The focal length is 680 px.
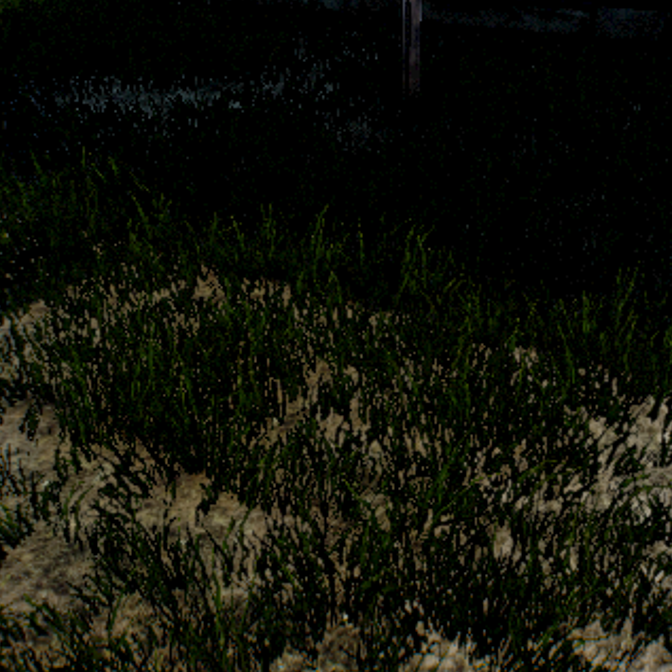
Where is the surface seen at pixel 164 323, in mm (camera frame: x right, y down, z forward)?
(-1294, -131, 5257)

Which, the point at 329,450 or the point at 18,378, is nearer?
the point at 329,450

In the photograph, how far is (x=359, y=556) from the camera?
366 centimetres

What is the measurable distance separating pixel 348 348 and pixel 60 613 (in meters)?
2.05

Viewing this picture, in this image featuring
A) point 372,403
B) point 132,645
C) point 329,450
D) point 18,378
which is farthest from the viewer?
point 18,378

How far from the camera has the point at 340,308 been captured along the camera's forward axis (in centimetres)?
527

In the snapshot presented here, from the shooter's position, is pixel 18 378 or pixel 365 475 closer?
pixel 365 475

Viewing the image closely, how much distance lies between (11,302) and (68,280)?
0.65 metres

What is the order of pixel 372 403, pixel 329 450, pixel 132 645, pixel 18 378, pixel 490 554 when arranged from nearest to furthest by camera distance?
pixel 490 554 → pixel 132 645 → pixel 329 450 → pixel 372 403 → pixel 18 378

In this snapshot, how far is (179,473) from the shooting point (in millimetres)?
4232

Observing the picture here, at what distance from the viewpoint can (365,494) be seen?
3751mm

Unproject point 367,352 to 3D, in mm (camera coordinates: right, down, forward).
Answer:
(234, 90, 4776)

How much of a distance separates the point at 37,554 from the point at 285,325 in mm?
2017

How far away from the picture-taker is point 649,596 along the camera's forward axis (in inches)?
140

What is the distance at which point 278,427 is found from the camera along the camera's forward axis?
457 cm

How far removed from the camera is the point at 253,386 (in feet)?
14.1

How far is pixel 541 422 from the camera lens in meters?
4.22

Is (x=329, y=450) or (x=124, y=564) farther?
(x=329, y=450)

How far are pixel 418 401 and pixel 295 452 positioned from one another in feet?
2.87

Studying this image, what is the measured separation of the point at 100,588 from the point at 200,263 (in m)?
2.81

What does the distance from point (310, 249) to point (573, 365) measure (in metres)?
2.29

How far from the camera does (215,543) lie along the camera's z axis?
3.58 m

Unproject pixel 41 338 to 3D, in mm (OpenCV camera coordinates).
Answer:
(-2239, -21, 5338)
